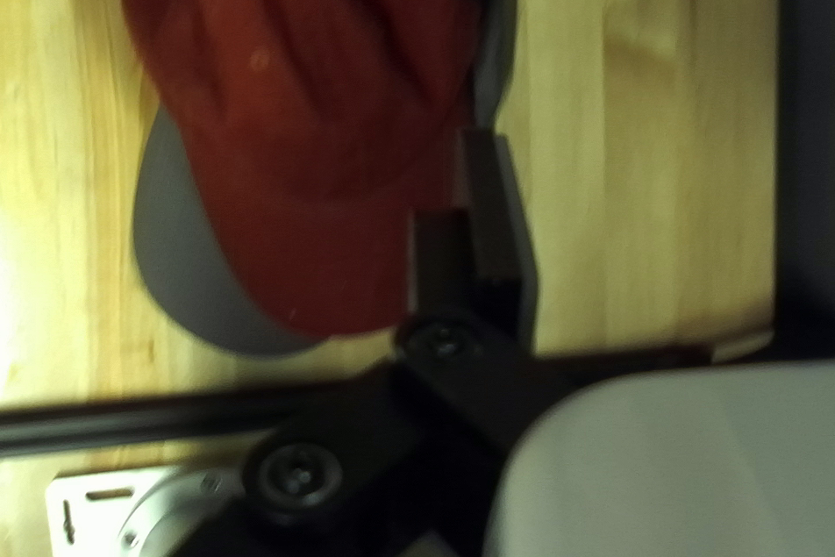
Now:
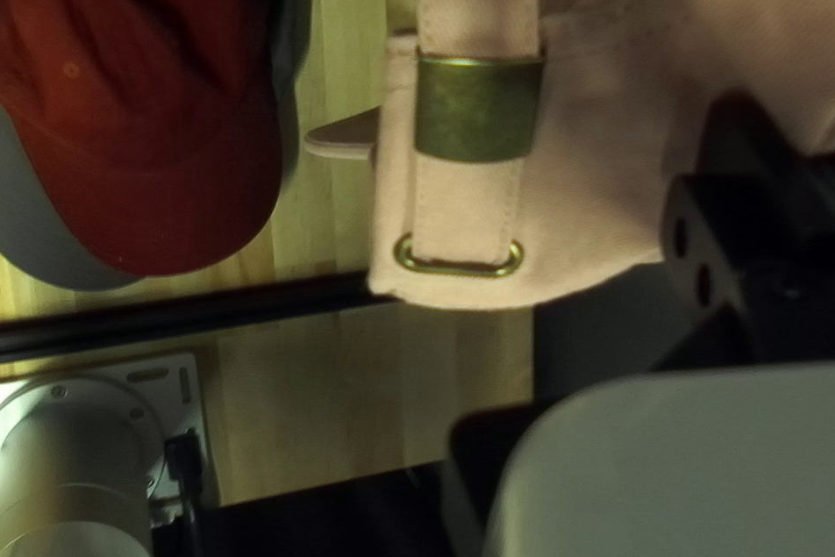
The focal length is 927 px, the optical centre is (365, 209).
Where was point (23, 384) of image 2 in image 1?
[172, 471]
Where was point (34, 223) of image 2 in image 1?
[201, 276]
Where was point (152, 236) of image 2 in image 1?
[337, 284]
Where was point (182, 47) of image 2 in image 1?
[389, 42]
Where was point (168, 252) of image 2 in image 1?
[355, 306]
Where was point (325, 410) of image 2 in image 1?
hidden
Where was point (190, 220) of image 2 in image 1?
[384, 266]
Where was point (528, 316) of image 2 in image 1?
hidden
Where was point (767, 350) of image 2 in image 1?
on the gripper
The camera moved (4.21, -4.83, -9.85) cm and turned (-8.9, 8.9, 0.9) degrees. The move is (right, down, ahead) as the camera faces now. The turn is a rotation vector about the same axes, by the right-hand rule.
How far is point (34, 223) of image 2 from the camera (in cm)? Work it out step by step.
In image 1: (201, 276)
Lens distortion: small
Corrected for the turn = (201, 276) rotated by (8.9, -8.9, -0.9) degrees = (47, 135)
Shift in y = 135 - 223 = -88 px
Pixels from centre = 135 - 209 = -74 px
Depth = (focal length * move down - pixels from centre * move ahead) / shift = (927 * (-4.83) - (-74) * (-9.85)) / (-88) = (-4477.41 - 728.9) / (-88) = -5206.31 / (-88) = 59.2 cm
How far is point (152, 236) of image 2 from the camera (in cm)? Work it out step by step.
In image 1: (337, 284)
Lens distortion: small
Corrected for the turn = (337, 284) rotated by (8.9, -8.9, -0.9) degrees = (191, 141)
Shift in y = 141 - 236 = -95 px
Pixels from centre = 141 - 209 = -68 px
Depth = (focal length * move down - pixels from centre * move ahead) / shift = (927 * (-4.83) - (-68) * (-9.85)) / (-95) = (-4477.41 - 669.8) / (-95) = -5147.21 / (-95) = 54.2 cm
